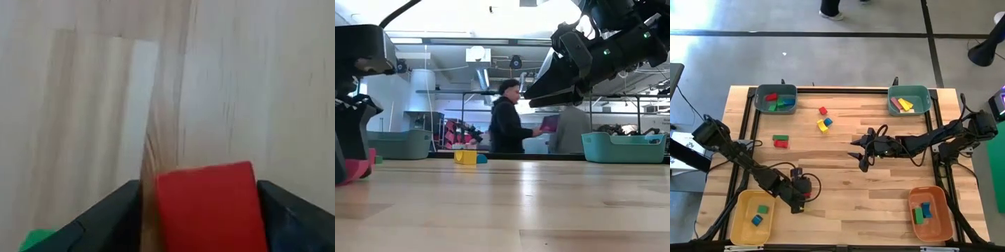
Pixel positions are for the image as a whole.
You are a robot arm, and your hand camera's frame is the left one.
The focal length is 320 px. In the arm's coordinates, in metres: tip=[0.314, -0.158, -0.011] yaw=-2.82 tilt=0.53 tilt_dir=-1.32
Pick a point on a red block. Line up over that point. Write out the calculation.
Red block: pixel (212, 232)
Spot straight below the gripper: (202, 197)
Offset right in the image ≈ 0.001 m
Offset up in the image ≈ -0.010 m
Image right, in the arm's axes = (cos(yaw), sin(yaw)) = (cos(-2.82), sin(-2.82)) = (-0.949, -0.316)
Image up, in the arm's axes = (-sin(yaw), cos(yaw)) = (0.316, -0.949)
Move = offset right · image right + offset up · image up = 0.001 · (-0.949, -0.316) + (-0.010) · (0.316, -0.949) = (-0.004, 0.009) m
Target = tip + move = (0.314, -0.158) + (-0.004, 0.009) = (0.310, -0.149) m
Distance to move = √((-0.004)² + 0.009²) = 0.010 m
Lined up already (within 0.02 m)? 0.010 < 0.02, so yes
